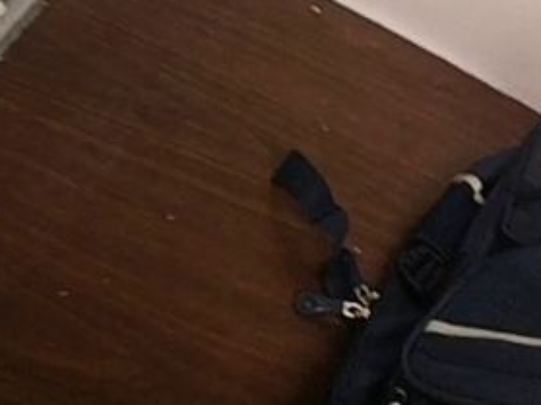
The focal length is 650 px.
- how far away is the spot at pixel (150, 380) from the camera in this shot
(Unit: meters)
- about 0.325 meters
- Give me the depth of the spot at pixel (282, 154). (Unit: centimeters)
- about 46.3 centimeters
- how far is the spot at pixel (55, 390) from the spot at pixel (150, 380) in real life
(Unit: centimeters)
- about 5.0 centimeters
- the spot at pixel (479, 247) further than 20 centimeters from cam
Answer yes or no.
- yes
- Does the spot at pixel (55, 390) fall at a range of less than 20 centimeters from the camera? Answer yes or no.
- no
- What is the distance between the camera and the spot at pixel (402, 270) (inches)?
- about 15.5 inches
